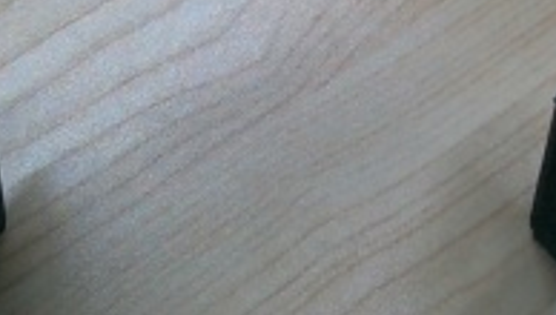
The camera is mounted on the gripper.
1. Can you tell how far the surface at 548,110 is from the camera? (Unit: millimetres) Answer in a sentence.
In this image, the depth of the surface at 548,110 is roughly 110mm.
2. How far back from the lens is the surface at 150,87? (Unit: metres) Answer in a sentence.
The surface at 150,87 appears at a camera distance of 0.105m.
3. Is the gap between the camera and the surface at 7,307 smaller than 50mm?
no
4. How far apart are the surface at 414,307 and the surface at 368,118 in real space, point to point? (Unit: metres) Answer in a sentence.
The direct distance between the surface at 414,307 and the surface at 368,118 works out to 0.031m.
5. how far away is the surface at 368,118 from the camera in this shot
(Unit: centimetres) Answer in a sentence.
The surface at 368,118 has a depth from the camera of 10.7cm.
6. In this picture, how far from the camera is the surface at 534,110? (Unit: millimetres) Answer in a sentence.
The estimated depth of the surface at 534,110 from the camera is 110mm.
